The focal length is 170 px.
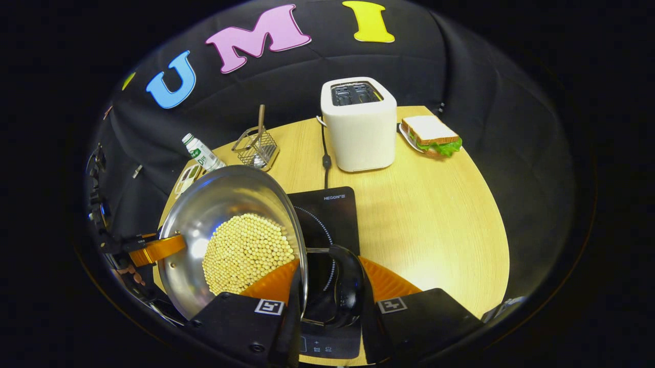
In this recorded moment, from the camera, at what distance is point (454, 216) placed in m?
0.231

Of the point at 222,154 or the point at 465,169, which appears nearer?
the point at 465,169

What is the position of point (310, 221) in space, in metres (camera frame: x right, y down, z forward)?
(-0.027, 0.059, 0.251)

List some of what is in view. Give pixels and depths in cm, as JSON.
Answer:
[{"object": "black induction cooktop", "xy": [335, 214], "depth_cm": 24.7}, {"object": "white toaster", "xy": [359, 125], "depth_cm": 23.6}, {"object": "sandwich", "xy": [430, 135], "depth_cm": 29.4}]

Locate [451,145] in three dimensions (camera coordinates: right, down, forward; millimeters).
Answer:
(273, -108, 279)

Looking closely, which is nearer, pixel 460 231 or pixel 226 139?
pixel 460 231

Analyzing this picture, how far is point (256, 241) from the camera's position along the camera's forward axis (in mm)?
192

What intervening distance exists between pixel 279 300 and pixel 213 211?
0.210m

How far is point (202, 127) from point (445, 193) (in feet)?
3.236

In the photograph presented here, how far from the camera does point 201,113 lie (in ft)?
1.739

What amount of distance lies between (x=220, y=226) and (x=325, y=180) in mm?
228

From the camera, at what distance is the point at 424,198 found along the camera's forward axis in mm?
271

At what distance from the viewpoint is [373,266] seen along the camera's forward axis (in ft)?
0.387

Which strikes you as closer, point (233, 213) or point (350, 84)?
point (233, 213)

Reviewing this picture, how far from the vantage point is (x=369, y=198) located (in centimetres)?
30.4

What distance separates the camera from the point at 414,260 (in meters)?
0.213

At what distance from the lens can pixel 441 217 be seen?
239 millimetres

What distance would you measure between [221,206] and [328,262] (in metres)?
0.183
